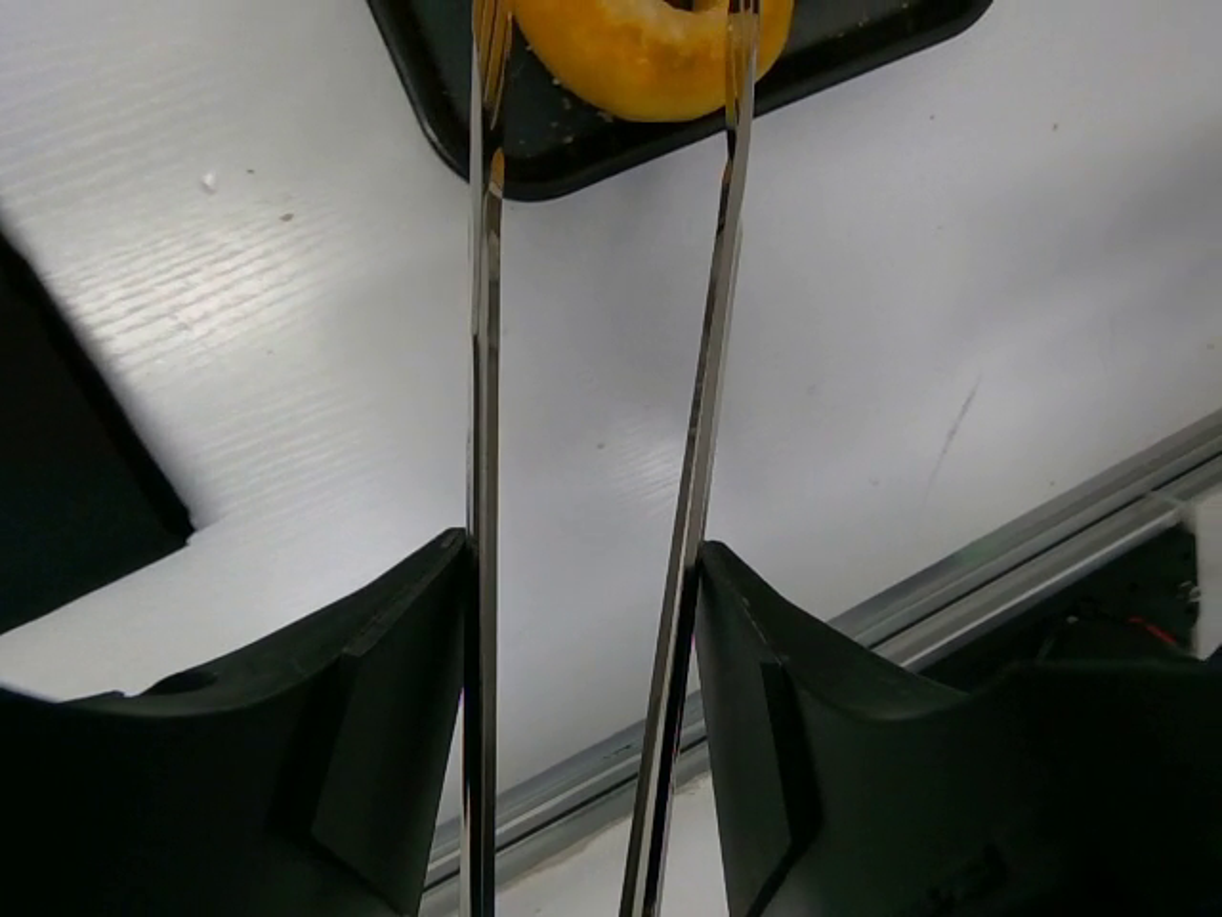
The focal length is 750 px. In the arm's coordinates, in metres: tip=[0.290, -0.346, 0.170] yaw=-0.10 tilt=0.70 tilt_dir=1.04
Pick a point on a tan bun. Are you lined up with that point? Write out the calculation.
Tan bun: at (642, 58)
Where the gripper would land, going straight down: (465, 413)
Offset right in the picture ≈ 0.054 m
Offset up in the picture ≈ 0.120 m
Picture right, in the arm's axes = (cos(yaw), sin(yaw)) = (cos(-0.10), sin(-0.10)) = (0.995, -0.100)
Picture up, in the arm's axes = (-sin(yaw), cos(yaw)) = (0.100, 0.995)
Move = offset right * picture right + offset up * picture up = 0.054 * (0.995, -0.100) + 0.120 * (0.100, 0.995) = (0.066, 0.114) m
Goal = tip + move = (0.290, -0.346) + (0.066, 0.114) = (0.356, -0.232) m
Distance to move = sqrt(0.066^2 + 0.114^2) = 0.132 m
Lined up (within 0.02 m)? 0.132 >= 0.02, so no
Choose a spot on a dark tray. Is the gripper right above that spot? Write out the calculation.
Dark tray: at (562, 144)
Where the gripper would land, going straight down: (465, 413)
Offset right in the picture ≈ 0.038 m
Offset up in the picture ≈ 0.098 m
Picture right, in the arm's axes = (cos(yaw), sin(yaw)) = (cos(-0.10), sin(-0.10)) = (0.995, -0.100)
Picture up, in the arm's axes = (-sin(yaw), cos(yaw)) = (0.100, 0.995)
Move = offset right * picture right + offset up * picture up = 0.038 * (0.995, -0.100) + 0.098 * (0.100, 0.995) = (0.048, 0.094) m
Goal = tip + move = (0.290, -0.346) + (0.048, 0.094) = (0.338, -0.252) m
Distance to move = sqrt(0.048^2 + 0.094^2) = 0.106 m
Lined up (within 0.02 m)? 0.106 >= 0.02, so no
